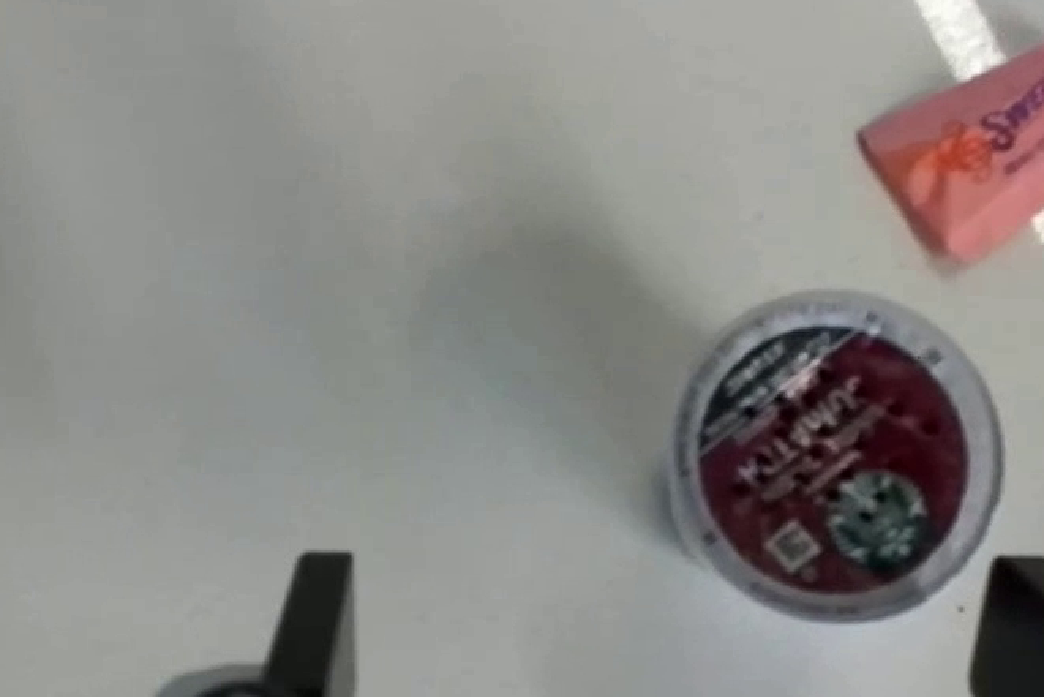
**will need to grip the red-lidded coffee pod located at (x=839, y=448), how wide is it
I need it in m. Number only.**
0.049

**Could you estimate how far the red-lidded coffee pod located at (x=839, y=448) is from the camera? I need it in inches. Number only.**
7.0

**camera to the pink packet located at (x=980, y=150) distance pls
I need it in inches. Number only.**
8.7

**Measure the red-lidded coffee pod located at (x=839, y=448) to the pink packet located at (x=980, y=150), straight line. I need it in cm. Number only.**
8.3

